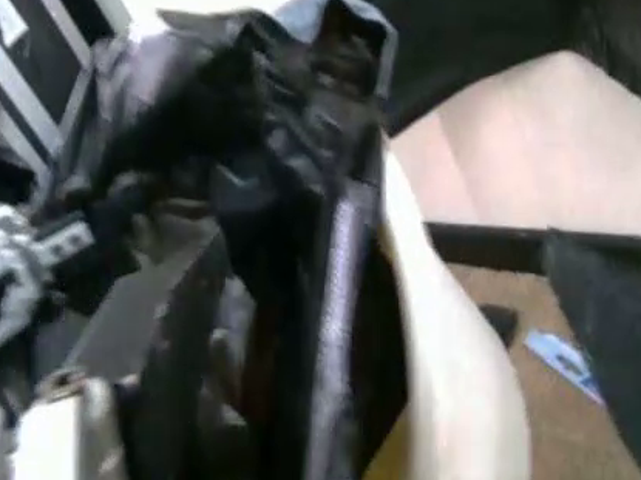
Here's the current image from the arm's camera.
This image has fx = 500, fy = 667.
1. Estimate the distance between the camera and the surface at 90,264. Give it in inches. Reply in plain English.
The camera sees the surface at 90,264 at a depth of 10.7 inches.
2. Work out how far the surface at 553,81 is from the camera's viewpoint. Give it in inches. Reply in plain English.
By my estimate, the surface at 553,81 is 17.7 inches from the camera.
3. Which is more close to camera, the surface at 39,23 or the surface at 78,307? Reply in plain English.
The surface at 39,23 and the surface at 78,307 differ in depth, and the closer of them is the surface at 78,307.
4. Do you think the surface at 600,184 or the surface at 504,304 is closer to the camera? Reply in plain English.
Between the surface at 504,304 and the surface at 600,184, the nearer to the camera turns out to be the surface at 600,184.
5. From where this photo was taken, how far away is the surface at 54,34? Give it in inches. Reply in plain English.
The distance between the camera and the surface at 54,34 comes out to 44.3 inches.
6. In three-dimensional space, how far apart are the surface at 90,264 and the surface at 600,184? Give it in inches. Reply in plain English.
From the surface at 90,264 to the surface at 600,184 it is 17.7 inches.
